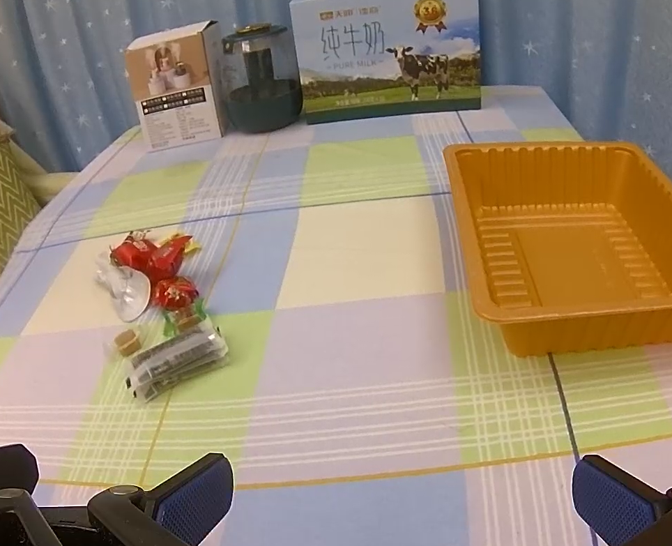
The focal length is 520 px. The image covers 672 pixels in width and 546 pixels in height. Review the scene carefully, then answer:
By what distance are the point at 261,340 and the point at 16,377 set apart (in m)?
0.260

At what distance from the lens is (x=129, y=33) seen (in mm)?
1135

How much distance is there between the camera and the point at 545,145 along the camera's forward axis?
0.510 metres

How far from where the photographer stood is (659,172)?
1.432 feet

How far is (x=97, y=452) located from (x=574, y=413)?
0.349 meters

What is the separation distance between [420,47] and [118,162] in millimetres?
528

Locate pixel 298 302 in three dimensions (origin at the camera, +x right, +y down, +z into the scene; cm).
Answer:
(-3.3, 2.5, 45.9)

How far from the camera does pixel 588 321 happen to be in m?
0.318

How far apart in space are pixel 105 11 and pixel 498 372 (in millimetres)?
1257

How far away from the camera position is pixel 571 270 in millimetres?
435

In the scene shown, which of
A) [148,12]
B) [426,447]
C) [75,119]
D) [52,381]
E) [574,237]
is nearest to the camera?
[426,447]

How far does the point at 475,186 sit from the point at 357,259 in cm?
14.9

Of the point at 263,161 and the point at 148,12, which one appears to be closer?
the point at 263,161

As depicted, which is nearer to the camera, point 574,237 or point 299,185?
point 574,237

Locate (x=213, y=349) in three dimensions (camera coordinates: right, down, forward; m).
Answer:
(-0.097, 0.058, 0.402)

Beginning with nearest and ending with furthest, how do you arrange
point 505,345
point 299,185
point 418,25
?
point 505,345 < point 299,185 < point 418,25

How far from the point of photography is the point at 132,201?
69.3 centimetres

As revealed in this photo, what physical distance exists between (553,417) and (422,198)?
0.317m

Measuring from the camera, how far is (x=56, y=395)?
0.412 m

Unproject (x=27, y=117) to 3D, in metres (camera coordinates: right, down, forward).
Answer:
(-0.996, -0.518, 1.417)

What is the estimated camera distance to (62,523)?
3.02 inches

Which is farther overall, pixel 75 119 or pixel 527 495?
pixel 75 119

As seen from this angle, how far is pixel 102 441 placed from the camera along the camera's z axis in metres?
0.363
